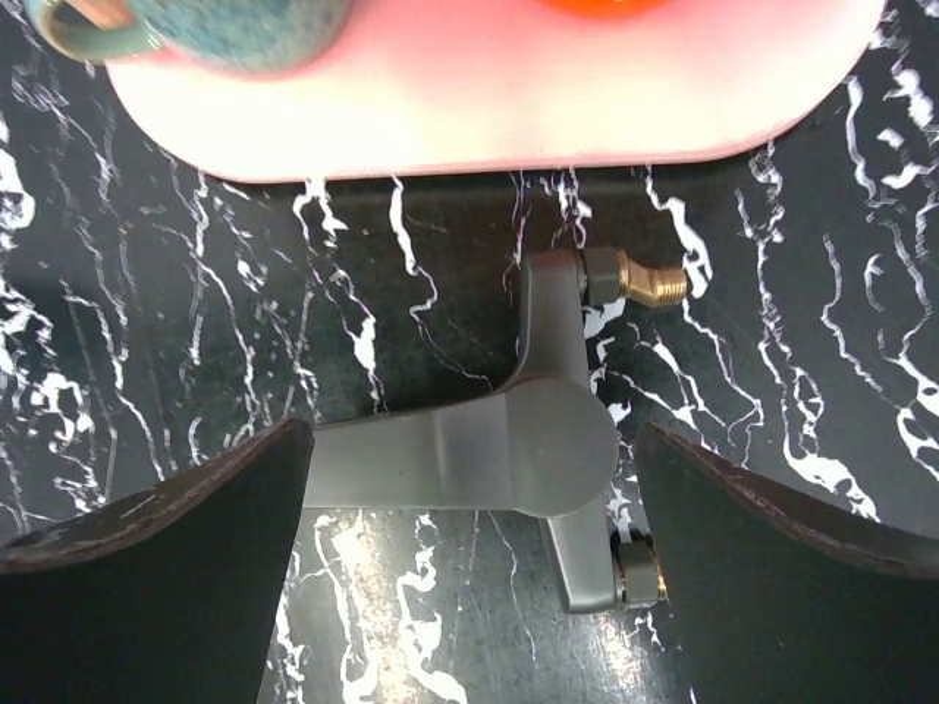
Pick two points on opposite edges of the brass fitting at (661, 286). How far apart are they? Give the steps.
True span ≈ 3.4 cm
Edges: (620, 273), (686, 294)
Span in pixels = √((686 - 620)² + (294 - 273)²) = 69 px
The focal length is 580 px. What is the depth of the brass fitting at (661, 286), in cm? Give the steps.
Depth = focal length × true span / span in pixels = 580 × 3.4 / 69 = 28.6 cm
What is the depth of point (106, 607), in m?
0.070
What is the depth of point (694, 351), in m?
0.293
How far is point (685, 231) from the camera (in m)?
0.296
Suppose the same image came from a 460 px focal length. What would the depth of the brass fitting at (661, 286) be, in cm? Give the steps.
Depth = focal length × true span / span in pixels = 460 × 3.4 / 69 = 22.7 cm
